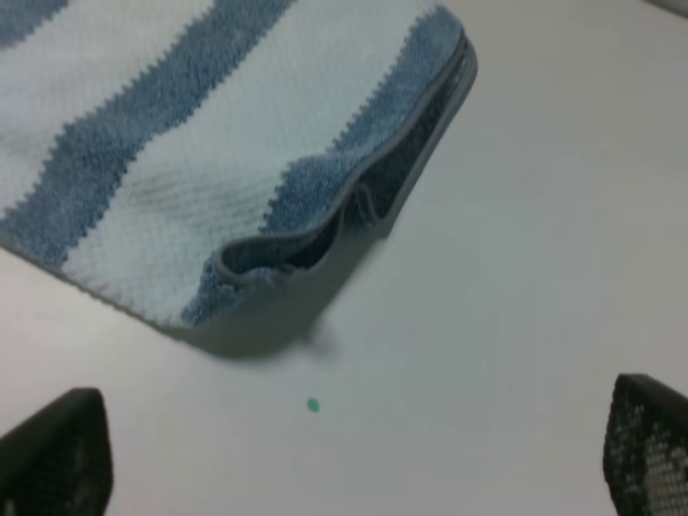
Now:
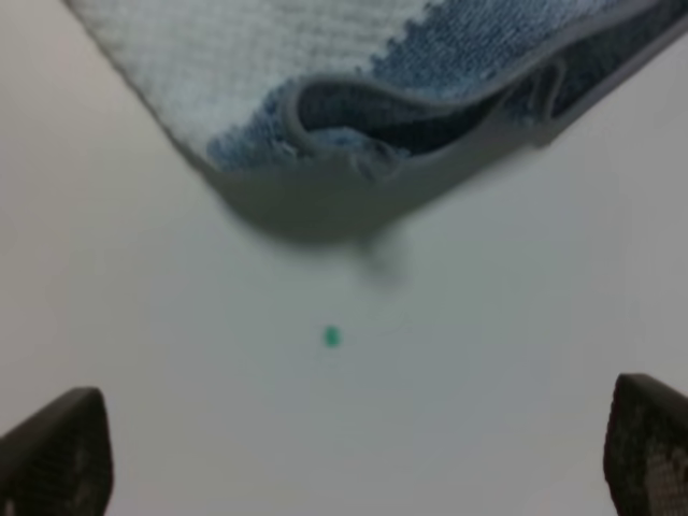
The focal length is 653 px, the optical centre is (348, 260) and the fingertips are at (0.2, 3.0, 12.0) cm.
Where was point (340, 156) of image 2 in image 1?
[259, 279]
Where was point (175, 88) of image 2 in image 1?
[149, 295]
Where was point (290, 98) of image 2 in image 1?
[216, 259]
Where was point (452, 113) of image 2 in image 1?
[317, 236]
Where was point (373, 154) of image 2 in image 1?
[277, 270]
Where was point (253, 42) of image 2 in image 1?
[185, 251]
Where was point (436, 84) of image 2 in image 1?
[301, 225]
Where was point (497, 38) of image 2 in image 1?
[321, 188]
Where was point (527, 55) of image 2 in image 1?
[341, 189]
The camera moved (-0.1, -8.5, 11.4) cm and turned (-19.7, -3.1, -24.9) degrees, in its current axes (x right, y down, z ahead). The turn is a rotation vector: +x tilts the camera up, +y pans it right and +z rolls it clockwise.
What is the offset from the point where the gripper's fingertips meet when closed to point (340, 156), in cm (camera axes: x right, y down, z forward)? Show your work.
In image 1: (259, 279)
Lens distortion: small
Corrected for the turn = (259, 279) rotated by (19.7, 3.1, 24.9) degrees = (340, 21)
Shift in y = 21 - 156 = -135 px
Pixels from centre = 21 - 260 = -239 px
Depth = (focal length * move down - pixels from centre * move ahead) / shift = (653 * (-8.5) - (-239) * 11.4) / (-135) = (-5550.5 - (-2724.6)) / (-135) = -2825.9 / (-135) = 20.9 cm
Right of the camera = (x - centre x) * depth / focal length = (340 - 348) * 20.9 / 653 = -0.3 cm
Down from the camera = (y - centre y) * depth / focal length = (156 - 260) * 20.9 / 653 = -3.3 cm
From the fingertips = (right, down, depth) - fingertips = (-0.3, -3.3, 20.9) - (0.2, 3.0, 12.0) = (-0.5, -6.3, 8.9) cm
If I closed now, would that point be between the fingertips? no
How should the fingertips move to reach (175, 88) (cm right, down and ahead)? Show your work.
In image 1: (149, 295)
Lens distortion: small
Corrected for the turn = (149, 295) rotated by (19.7, 3.1, 24.9) degrees = (229, -13)
Shift in y = -13 - 88 = -101 px
Pixels from centre = -13 - 260 = -273 px
Depth = (focal length * move down - pixels from centre * move ahead) / shift = (653 * (-8.5) - (-273) * 11.4) / (-101) = (-5550.5 - (-3112.2)) / (-101) = -2438.3 / (-101) = 24.1 cm
Right of the camera = (x - centre x) * depth / focal length = (175 - 348) * 24.1 / 653 = -6.4 cm
Down from the camera = (y - centre y) * depth / focal length = (88 - 260) * 24.1 / 653 = -6.3 cm
From the fingertips = (right, down, depth) - fingertips = (-6.4, -6.3, 24.1) - (0.2, 3.0, 12.0) = (-6.6, -9.3, 12.1) cm
If I closed now, would that point be between the fingertips? no
